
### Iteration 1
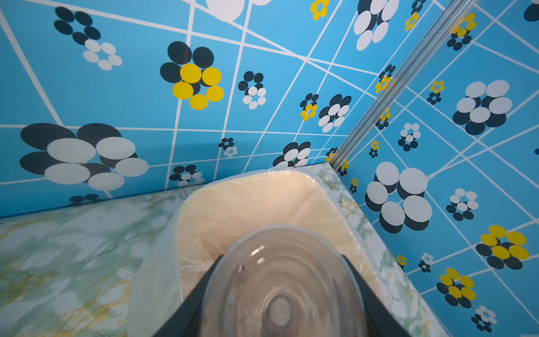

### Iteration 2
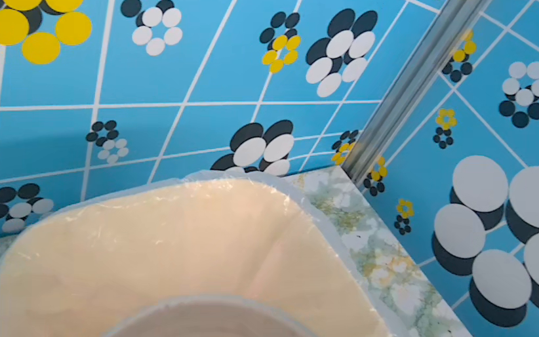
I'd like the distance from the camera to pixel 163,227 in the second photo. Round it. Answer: 29 centimetres or so.
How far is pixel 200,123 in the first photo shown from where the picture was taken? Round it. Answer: 40 centimetres, roughly.
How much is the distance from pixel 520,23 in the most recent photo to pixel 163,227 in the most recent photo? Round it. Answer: That's roughly 56 centimetres.
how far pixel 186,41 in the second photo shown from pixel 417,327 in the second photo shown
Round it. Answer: Around 48 centimetres.
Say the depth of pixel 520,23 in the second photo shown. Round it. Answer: Depth: 62 centimetres.
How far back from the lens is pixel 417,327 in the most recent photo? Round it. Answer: It's about 66 centimetres away.
